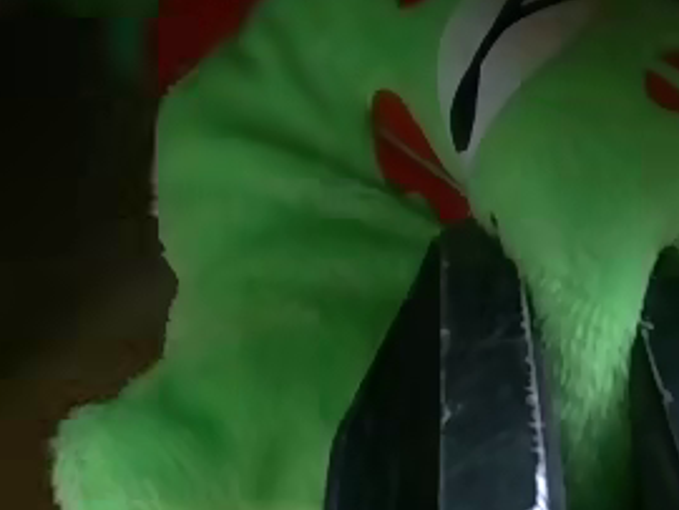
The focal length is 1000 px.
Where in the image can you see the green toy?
(431, 217)

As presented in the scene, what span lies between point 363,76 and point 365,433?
0.049 meters

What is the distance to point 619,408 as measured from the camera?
0.071m

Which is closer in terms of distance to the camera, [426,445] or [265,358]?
[426,445]

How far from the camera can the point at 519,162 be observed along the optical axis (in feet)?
0.263

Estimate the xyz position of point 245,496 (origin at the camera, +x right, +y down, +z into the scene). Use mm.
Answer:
(-8, 22, 97)

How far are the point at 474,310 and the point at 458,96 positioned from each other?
27mm

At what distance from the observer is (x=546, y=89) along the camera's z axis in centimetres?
8.5

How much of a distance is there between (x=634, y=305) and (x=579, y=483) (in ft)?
0.044

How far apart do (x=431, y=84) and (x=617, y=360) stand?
0.037m

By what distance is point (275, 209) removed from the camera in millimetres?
107

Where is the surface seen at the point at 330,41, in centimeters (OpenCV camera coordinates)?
(-0.1, -2.4, 10.9)

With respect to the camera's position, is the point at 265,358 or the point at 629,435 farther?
the point at 265,358

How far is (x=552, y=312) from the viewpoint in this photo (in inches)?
2.88

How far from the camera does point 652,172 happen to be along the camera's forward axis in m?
0.080

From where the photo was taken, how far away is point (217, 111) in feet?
0.378

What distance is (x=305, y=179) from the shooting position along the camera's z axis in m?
0.107
